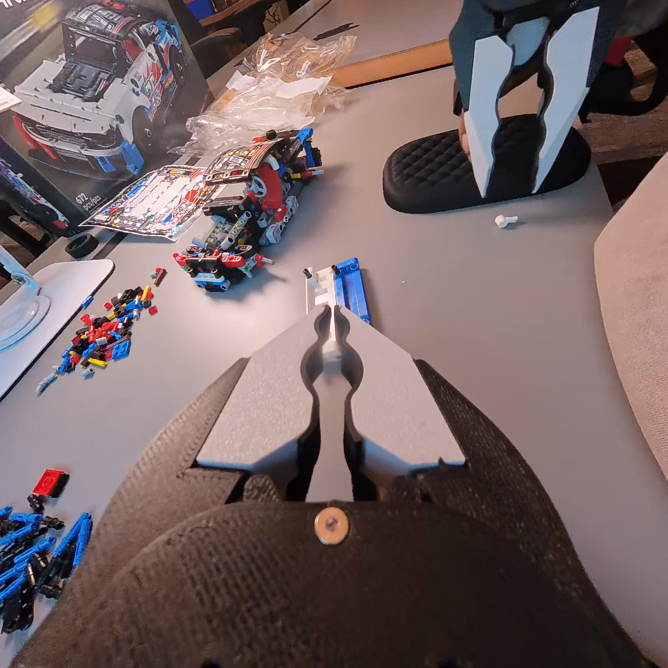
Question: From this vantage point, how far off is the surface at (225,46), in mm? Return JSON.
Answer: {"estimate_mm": 779}

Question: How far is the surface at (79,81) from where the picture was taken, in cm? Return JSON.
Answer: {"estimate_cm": 42.0}

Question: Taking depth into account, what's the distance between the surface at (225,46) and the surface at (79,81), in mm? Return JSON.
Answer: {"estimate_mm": 559}

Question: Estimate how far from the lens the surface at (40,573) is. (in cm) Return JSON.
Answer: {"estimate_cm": 17.4}

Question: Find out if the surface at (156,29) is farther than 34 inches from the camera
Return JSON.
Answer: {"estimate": false}

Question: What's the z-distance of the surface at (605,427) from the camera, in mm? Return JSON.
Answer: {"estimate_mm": 147}

